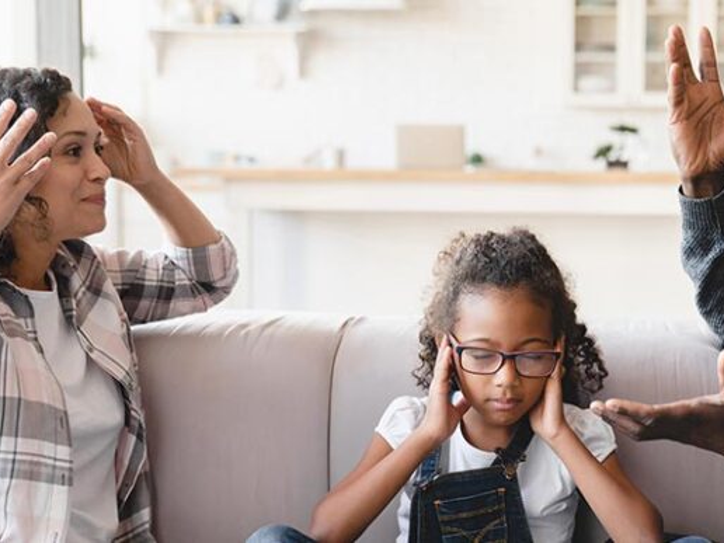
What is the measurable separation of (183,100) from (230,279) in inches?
157

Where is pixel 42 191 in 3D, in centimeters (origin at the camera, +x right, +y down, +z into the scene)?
(-42, -11, 154)

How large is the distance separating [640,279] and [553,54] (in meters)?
1.18

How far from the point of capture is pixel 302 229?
5.47 m

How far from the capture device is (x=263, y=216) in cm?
544

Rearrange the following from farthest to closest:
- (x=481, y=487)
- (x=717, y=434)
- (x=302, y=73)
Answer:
(x=302, y=73) → (x=481, y=487) → (x=717, y=434)

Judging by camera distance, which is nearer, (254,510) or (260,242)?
(254,510)

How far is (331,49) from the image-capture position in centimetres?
567

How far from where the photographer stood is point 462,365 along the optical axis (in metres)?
1.59

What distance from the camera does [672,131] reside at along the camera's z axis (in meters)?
1.60

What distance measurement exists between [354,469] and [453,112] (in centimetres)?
406

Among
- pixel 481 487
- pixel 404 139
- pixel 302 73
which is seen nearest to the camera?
pixel 481 487

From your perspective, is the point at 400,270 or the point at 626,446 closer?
the point at 626,446

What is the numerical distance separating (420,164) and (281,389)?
307 cm

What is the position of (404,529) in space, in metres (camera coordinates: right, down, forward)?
(0.06, 0.38, 1.69)

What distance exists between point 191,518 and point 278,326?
1.13ft

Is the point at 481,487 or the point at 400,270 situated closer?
the point at 481,487

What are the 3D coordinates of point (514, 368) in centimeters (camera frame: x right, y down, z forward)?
(21, 13, 156)

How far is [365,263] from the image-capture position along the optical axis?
5.52 metres

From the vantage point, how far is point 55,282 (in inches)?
65.7

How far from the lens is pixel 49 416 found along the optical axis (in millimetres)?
1532

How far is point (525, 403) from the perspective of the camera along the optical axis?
1.58 metres

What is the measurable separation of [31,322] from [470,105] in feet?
13.9
